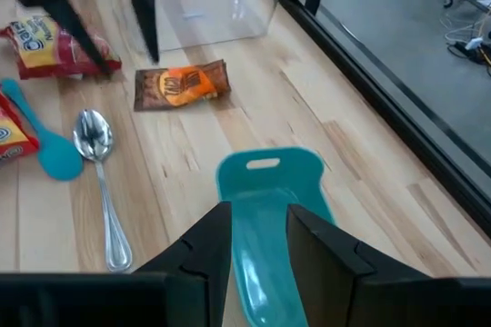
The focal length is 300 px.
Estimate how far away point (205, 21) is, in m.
0.432
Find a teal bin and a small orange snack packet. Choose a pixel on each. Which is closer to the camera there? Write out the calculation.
Teal bin: pixel (265, 194), depth: about 31.4 cm
Small orange snack packet: pixel (183, 84), depth: about 39.1 cm
Comparison: 31.4 < 39.1
Closer to the camera: teal bin
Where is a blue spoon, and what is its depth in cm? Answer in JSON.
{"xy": [43, 146], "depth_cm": 29.8}
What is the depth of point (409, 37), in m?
2.474
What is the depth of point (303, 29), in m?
0.530
